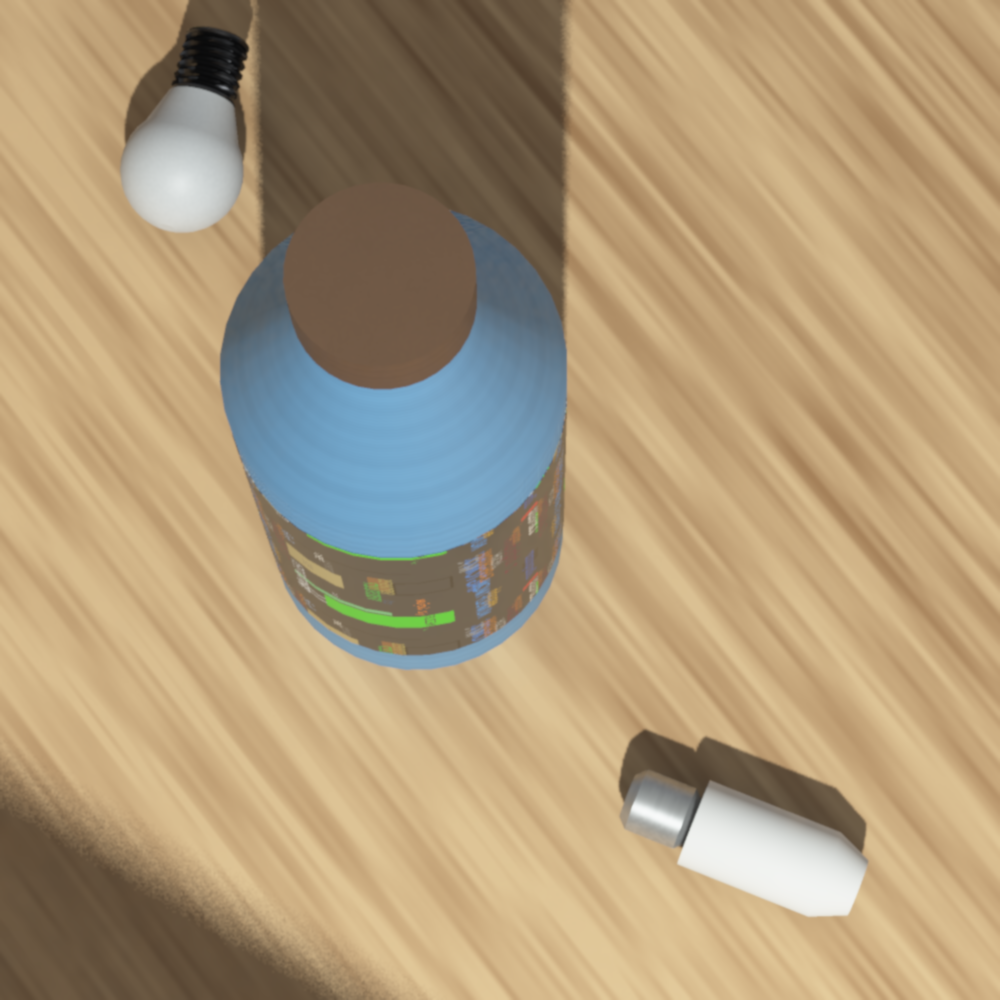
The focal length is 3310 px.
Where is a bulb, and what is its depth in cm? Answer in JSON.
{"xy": [190, 139], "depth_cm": 67.0}
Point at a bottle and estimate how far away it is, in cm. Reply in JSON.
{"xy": [402, 425], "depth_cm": 53.6}
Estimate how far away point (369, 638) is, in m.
0.644
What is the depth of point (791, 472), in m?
0.677
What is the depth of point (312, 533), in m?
0.571
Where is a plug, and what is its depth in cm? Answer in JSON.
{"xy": [748, 844], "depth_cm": 64.1}
